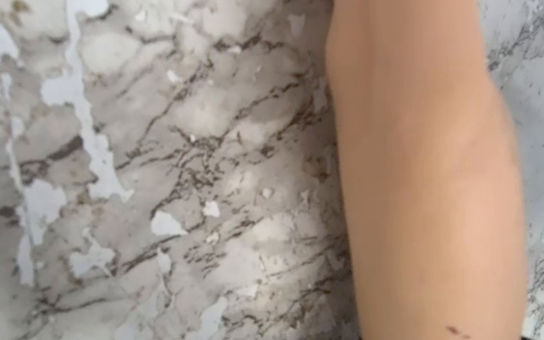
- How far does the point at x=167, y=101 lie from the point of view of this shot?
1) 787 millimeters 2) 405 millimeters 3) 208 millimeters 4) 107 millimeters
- 4
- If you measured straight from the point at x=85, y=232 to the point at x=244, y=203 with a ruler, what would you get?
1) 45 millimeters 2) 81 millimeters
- 1
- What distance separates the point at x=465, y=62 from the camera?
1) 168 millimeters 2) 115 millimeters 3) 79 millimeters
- 2
